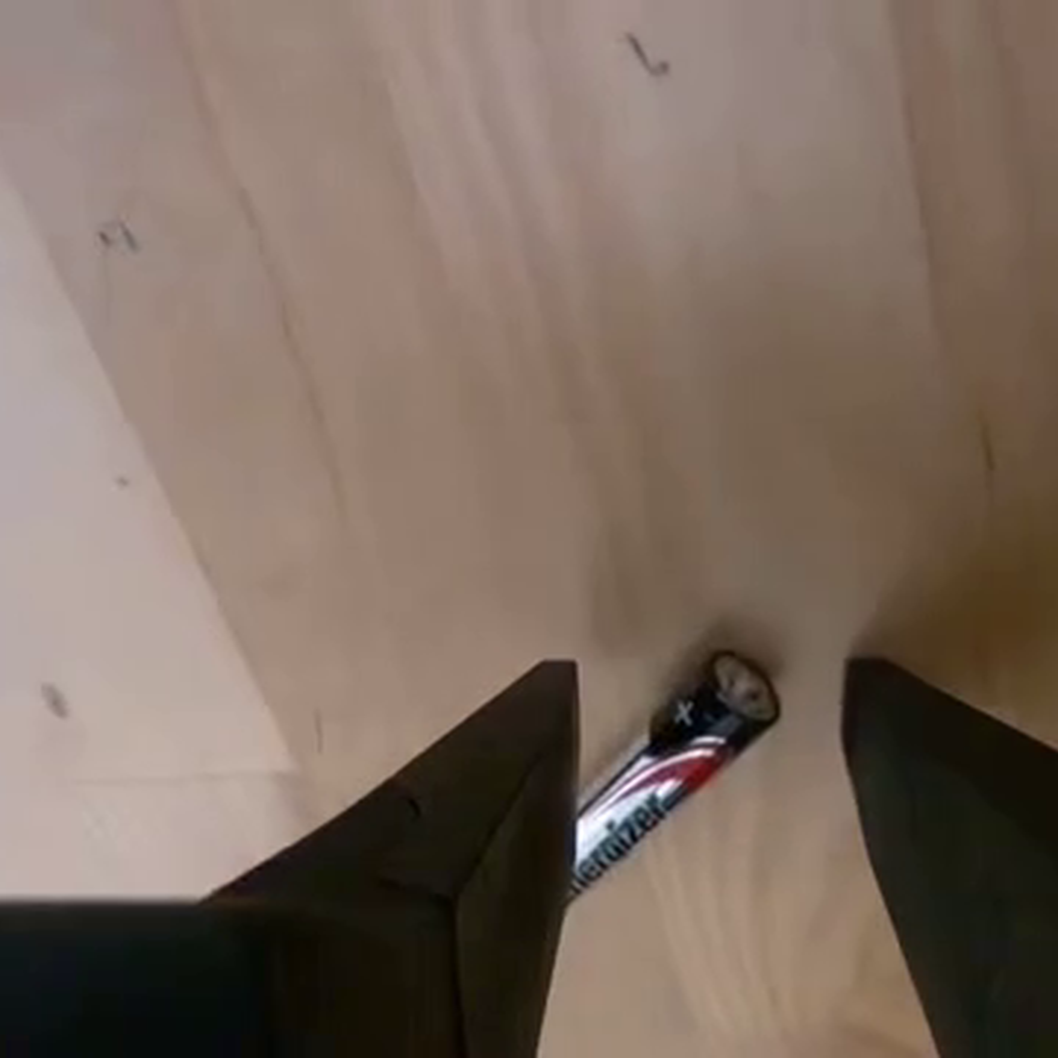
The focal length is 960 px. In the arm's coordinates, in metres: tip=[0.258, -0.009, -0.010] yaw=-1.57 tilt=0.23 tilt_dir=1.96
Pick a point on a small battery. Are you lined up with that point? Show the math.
Small battery: pixel (715, 718)
Going straight down, the gripper lands at: (736, 704)
Offset right in the image: about -0.002 m
Offset up in the image: about 0.002 m
Image right, in the arm's axes = (cos(yaw), sin(yaw)) = (cos(-1.57), sin(-1.57)) = (0.001, -1.000)
Image up, in the arm's axes = (-sin(yaw), cos(yaw)) = (1.000, 0.001)
Move = offset right * image right + offset up * image up = -0.002 * (0.001, -1.000) + 0.002 * (1.000, 0.001) = (0.002, 0.002) m
Goal = tip + move = (0.258, -0.009) + (0.002, 0.002) = (0.260, -0.007) m
Distance to move = sqrt(0.002^2 + 0.002^2) = 0.003 m
Lined up (within 0.02 m)? 0.003 < 0.02, so yes
